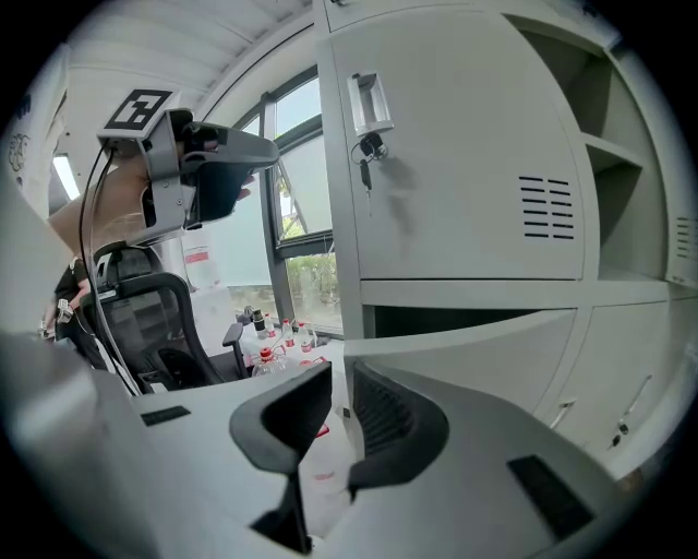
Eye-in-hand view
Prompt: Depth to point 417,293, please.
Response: 0.164 metres.

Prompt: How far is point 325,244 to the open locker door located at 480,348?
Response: 1.011 metres.

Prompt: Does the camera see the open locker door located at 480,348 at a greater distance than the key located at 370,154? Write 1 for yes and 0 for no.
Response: 0

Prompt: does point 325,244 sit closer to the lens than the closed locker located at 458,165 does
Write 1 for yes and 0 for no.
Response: 0

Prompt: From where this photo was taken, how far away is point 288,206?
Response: 1.180 metres.

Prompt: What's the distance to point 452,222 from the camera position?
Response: 0.136 metres.

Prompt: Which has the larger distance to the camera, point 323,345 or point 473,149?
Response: Point 323,345.

